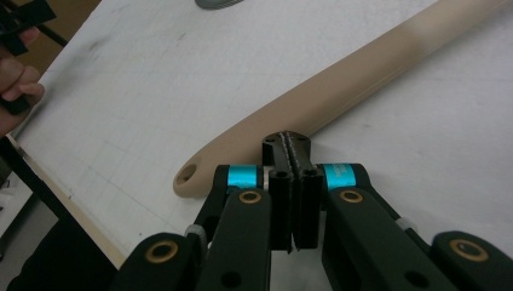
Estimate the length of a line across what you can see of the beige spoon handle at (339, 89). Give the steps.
True size ≈ 2.1 cm
Opposite edges: (326, 68), (350, 108)
Size in the image = √((350 − 326)² + (108 − 68)²) = 47 px
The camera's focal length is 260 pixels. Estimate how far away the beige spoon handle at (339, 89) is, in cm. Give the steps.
Depth = focal length × true size / size in the image = 260 × 2.1 / 47 = 11.6 cm
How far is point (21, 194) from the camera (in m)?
1.827
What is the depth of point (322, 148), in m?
0.109
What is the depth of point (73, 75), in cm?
36.9
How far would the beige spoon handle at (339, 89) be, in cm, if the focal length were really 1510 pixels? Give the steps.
Depth = focal length × true size / size in the image = 1510 × 2.1 / 47 = 67.5 cm
